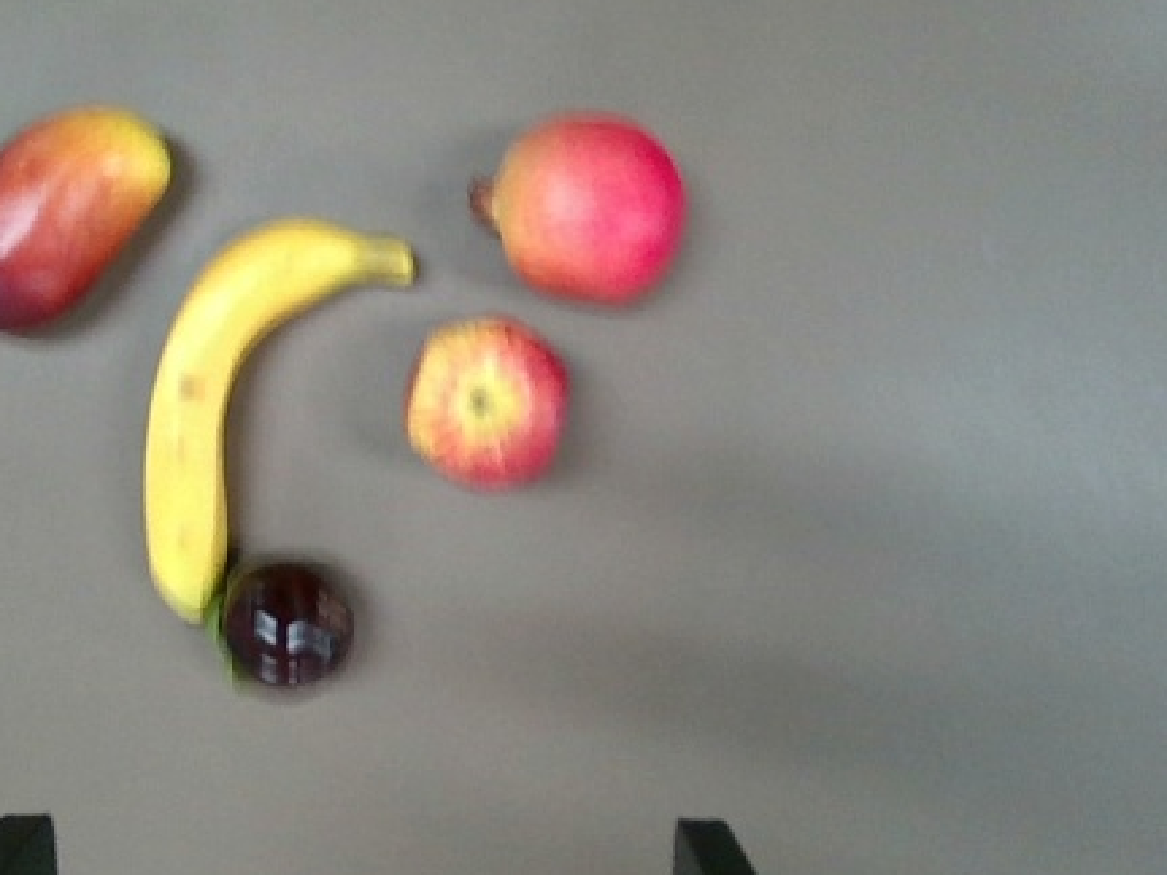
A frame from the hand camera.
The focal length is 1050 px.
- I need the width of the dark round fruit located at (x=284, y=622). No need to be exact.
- about 6 cm
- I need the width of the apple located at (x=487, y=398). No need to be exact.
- about 6 cm
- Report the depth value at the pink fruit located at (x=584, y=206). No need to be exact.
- about 40 cm
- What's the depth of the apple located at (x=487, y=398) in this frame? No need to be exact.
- about 42 cm
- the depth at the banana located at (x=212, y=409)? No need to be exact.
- about 45 cm
